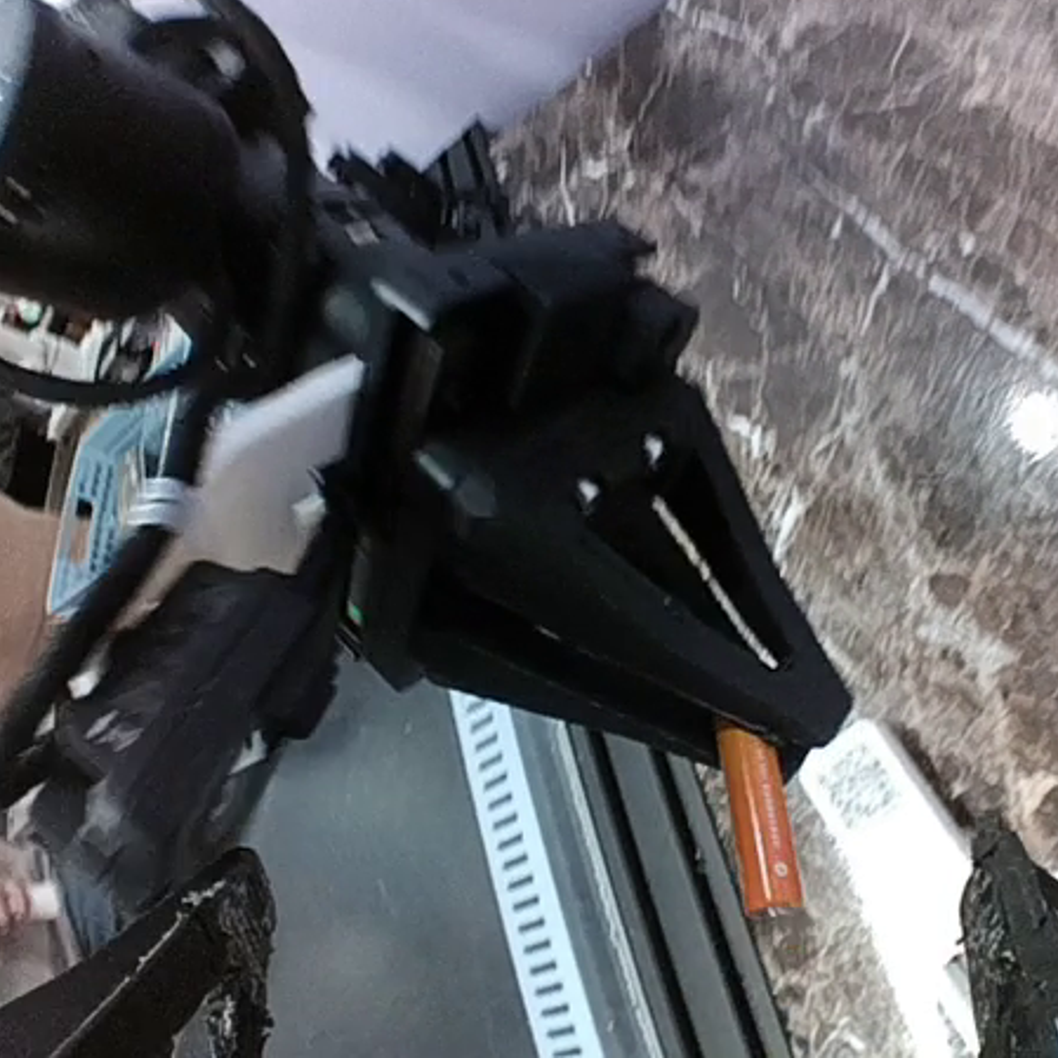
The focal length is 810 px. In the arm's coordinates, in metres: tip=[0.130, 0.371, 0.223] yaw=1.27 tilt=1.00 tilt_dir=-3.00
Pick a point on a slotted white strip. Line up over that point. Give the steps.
Slotted white strip: pixel (554, 997)
Where the gripper would land: (746, 883)
Gap right in the image ≈ -0.185 m
Gap up in the image ≈ -0.072 m
Image right, in the arm's axes = (cos(yaw), sin(yaw)) = (cos(1.27), sin(1.27)) = (0.296, 0.955)
Image up, in the arm's axes = (-sin(yaw), cos(yaw)) = (-0.955, 0.296)
Move = gap right × image right + gap up × image up = -0.185 × (0.296, 0.955) + (-0.072) × (-0.955, 0.296) = (0.014, -0.198) m
Goal = tip + move = (0.130, 0.371) + (0.014, -0.198) = (0.144, 0.173) m
Length of the move = √(0.014² + (-0.198)²) = 0.198 m
Lined up to begin with (within 0.02 m)? 0.198 ≥ 0.02, so no
